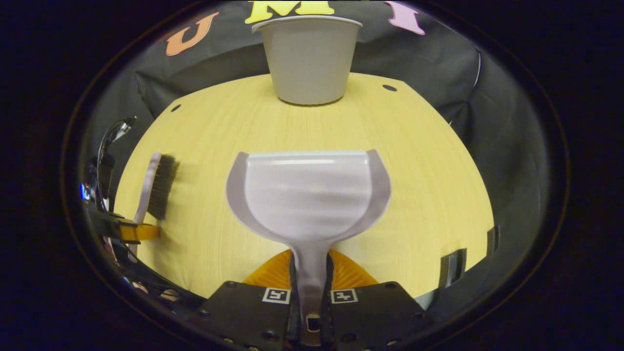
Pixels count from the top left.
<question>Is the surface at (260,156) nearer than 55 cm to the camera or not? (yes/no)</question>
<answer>yes</answer>
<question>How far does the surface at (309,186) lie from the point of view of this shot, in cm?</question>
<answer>20.2</answer>
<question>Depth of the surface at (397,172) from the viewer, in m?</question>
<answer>0.209</answer>
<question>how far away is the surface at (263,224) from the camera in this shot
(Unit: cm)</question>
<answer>18.2</answer>
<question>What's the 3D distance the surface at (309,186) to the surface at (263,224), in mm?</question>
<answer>77</answer>
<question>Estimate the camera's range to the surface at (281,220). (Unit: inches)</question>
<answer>7.3</answer>
